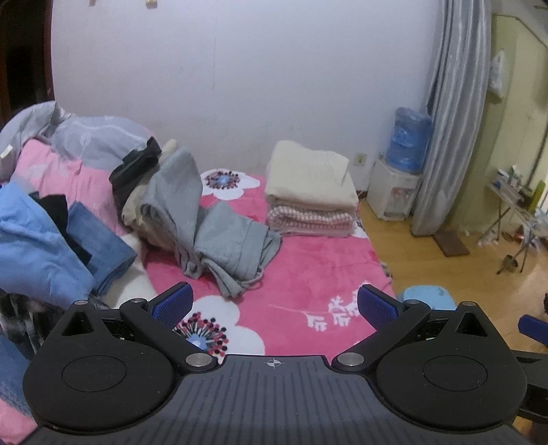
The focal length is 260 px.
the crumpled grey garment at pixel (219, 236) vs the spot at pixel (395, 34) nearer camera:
crumpled grey garment at pixel (219, 236)
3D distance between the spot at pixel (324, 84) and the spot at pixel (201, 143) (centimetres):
86
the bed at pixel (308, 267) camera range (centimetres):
61
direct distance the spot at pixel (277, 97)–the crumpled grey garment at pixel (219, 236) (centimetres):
116
